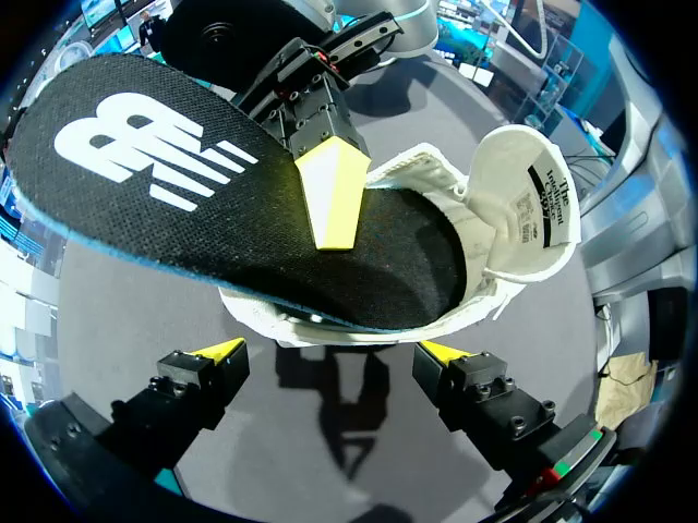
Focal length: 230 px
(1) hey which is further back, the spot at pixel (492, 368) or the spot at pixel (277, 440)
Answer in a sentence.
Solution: Comparing how far the spot at pixel (492, 368) and the spot at pixel (277, 440) are from the camera, the farther is the spot at pixel (277, 440).
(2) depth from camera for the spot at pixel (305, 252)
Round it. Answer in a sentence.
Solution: Seen from the camera, the spot at pixel (305, 252) lies at a depth of 8 centimetres.
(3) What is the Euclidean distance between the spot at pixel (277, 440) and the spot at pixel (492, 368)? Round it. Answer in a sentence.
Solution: The distance separating the spot at pixel (277, 440) and the spot at pixel (492, 368) is roughly 19 centimetres.
